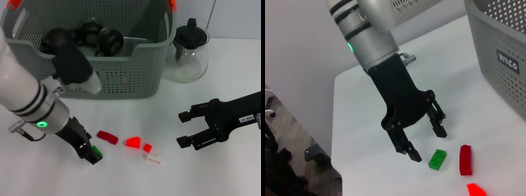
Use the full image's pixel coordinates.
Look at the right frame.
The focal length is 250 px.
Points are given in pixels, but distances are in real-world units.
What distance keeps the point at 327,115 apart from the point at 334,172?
778 mm

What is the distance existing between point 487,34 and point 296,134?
2.045m

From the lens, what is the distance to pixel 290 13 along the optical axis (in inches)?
27.11

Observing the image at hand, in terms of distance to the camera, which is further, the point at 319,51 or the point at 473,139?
the point at 319,51

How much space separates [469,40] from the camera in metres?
0.639

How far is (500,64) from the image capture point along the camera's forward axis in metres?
0.373

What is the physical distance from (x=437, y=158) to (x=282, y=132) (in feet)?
7.037

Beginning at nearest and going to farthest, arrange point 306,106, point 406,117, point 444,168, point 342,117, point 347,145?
point 406,117 → point 444,168 → point 347,145 → point 342,117 → point 306,106

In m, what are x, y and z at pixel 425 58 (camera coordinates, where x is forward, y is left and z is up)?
(0.659, -0.074, 0.108)

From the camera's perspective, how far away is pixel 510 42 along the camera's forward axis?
31.4 cm

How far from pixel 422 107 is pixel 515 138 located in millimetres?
151

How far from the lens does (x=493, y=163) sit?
0.351 metres

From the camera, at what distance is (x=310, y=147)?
5.550ft

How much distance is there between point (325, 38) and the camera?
746 mm

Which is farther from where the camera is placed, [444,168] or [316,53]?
[316,53]

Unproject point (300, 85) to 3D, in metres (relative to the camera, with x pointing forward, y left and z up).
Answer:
(0.817, 0.321, 0.045)

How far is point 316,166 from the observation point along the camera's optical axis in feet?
5.510
